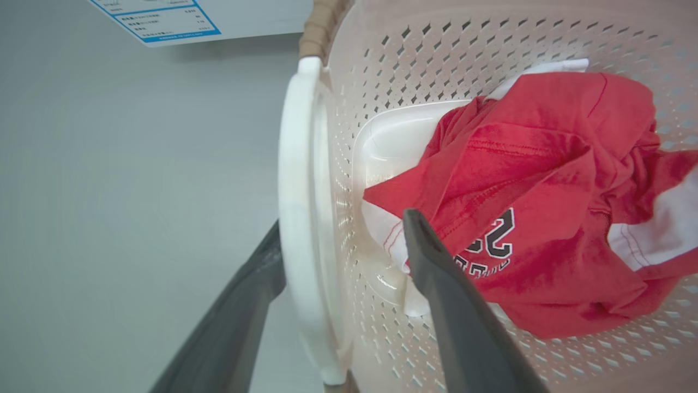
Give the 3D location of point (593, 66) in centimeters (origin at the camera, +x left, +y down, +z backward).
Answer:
(-17.1, -9.9, -18.0)

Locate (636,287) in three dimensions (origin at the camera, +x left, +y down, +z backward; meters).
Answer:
(-0.169, 0.047, -0.148)

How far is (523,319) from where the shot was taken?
171 millimetres

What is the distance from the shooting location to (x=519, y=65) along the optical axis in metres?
0.187

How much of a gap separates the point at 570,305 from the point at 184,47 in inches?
13.99

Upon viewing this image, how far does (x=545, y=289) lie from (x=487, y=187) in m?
0.073

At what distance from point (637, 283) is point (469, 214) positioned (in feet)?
0.361

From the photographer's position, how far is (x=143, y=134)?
0.725 feet

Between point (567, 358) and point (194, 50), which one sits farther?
point (194, 50)

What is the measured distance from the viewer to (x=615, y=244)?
0.173 metres

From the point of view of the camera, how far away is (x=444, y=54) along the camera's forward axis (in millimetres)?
170

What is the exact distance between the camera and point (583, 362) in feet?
0.511

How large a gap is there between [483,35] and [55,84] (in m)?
0.347

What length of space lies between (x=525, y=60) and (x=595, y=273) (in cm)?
14.8

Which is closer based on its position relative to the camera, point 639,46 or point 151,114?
point 639,46

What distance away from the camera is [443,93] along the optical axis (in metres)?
0.203

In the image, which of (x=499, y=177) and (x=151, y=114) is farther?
(x=151, y=114)

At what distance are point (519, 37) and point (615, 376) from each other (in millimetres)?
210

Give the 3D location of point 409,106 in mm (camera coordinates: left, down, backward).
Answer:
(-46, -79, -206)

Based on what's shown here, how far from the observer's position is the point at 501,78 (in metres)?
0.196

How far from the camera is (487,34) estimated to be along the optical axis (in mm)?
158
